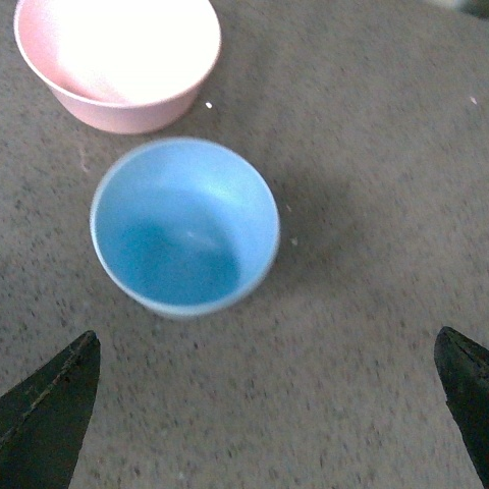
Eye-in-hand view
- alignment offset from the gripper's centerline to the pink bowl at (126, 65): 8.3 cm to the left, 4.0 cm up
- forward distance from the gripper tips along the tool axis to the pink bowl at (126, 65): 23.2 cm
